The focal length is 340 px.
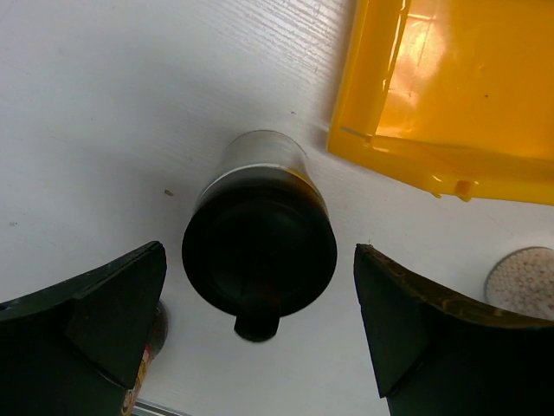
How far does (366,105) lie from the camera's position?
0.572ft

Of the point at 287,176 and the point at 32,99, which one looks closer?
the point at 287,176

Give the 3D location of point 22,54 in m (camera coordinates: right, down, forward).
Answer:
(-0.151, -0.095, 0.204)

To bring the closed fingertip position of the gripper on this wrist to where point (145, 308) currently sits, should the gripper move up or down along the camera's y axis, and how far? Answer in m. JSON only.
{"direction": "down", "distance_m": 0.019}

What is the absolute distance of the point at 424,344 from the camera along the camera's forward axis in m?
0.08

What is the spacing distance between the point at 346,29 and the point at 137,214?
18.5 cm

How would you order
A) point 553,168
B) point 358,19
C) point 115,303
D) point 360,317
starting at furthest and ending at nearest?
1. point 360,317
2. point 553,168
3. point 358,19
4. point 115,303

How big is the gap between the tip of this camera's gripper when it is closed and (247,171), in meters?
0.04

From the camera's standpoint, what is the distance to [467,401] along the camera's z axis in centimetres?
6.7

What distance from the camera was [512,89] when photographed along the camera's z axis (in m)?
0.21

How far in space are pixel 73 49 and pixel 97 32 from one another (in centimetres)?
1.9

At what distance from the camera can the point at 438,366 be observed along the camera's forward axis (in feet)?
0.24

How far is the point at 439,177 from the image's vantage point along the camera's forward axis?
0.509 feet

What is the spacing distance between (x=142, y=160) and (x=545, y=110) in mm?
263

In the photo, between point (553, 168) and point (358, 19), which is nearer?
point (358, 19)

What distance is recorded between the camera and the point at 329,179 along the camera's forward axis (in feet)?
0.77

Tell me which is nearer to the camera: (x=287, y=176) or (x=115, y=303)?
(x=115, y=303)

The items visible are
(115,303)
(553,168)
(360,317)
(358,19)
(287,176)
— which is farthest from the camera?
(360,317)

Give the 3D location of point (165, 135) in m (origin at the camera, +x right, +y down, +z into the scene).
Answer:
(-0.069, -0.050, 0.223)

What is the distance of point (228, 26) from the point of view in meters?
0.20

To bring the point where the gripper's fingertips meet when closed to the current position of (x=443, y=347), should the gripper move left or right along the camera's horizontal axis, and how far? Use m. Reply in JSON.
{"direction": "right", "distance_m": 0.042}

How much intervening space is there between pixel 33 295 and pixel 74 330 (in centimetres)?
1.7

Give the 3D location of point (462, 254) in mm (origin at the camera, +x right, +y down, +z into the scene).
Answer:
(147, 33, 257)

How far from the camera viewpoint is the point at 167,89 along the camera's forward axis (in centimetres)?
21.2

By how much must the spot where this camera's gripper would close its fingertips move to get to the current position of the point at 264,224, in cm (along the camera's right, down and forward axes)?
(0.3, -1.2, -3.2)

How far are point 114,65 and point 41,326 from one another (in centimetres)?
18.4

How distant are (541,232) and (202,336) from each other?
0.28 meters
